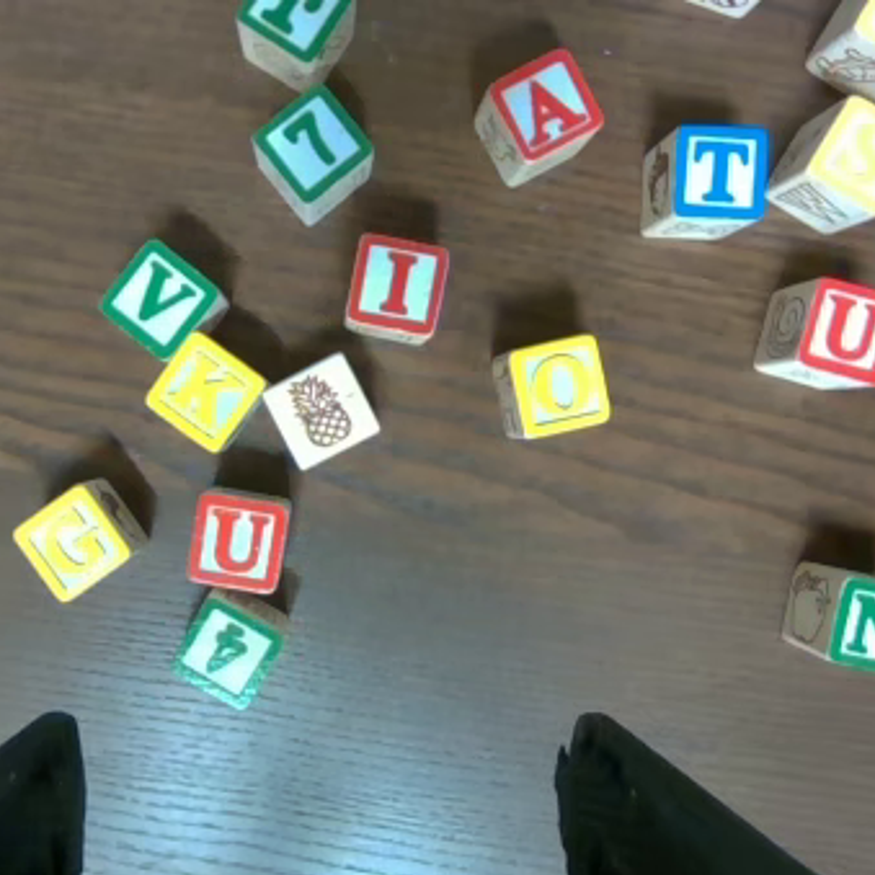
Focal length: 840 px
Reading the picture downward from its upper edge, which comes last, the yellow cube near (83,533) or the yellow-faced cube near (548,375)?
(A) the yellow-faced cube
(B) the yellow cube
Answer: B
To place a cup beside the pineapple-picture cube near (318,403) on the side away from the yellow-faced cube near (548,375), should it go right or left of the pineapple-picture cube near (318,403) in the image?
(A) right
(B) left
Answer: B
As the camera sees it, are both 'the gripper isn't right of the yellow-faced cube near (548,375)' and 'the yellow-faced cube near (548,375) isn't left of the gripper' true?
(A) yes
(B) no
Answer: A
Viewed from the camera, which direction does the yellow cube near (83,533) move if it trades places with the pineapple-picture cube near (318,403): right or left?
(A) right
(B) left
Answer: A
